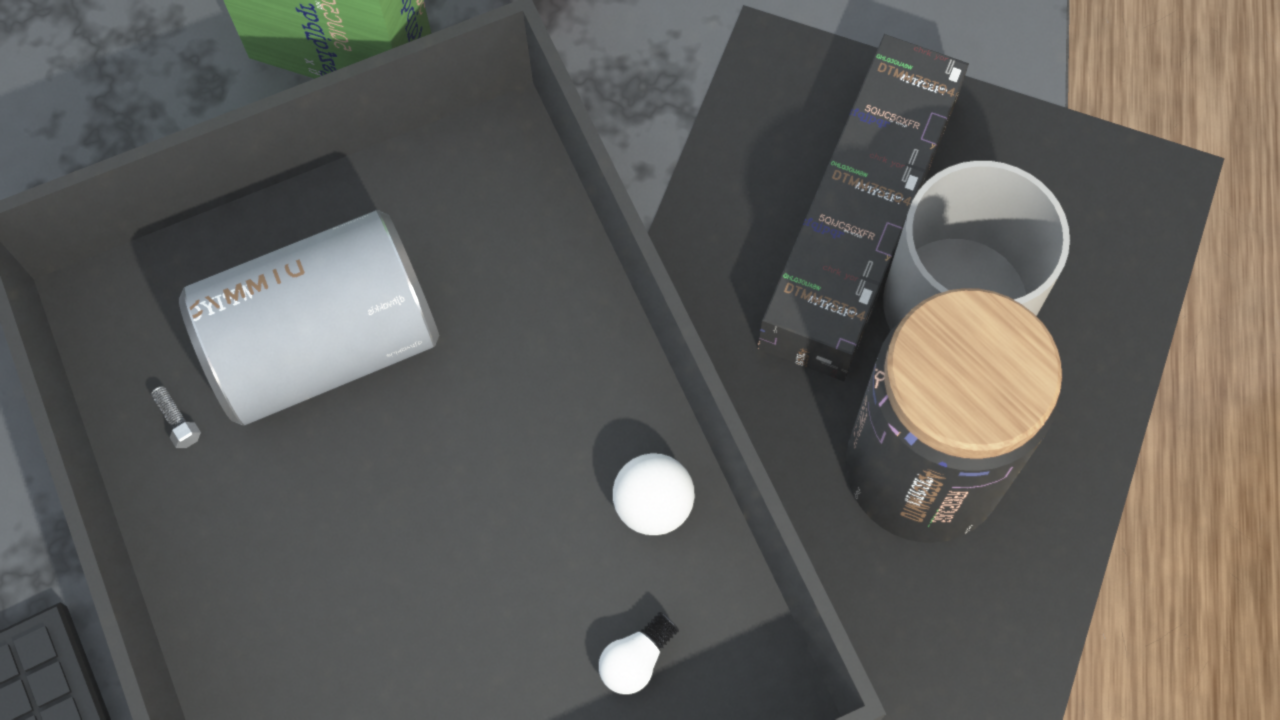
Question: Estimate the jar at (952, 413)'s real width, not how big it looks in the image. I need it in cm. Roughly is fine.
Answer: 8 centimeters

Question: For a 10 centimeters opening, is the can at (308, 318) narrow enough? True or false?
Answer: True

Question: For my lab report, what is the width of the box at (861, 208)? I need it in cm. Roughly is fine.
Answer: 5 centimeters

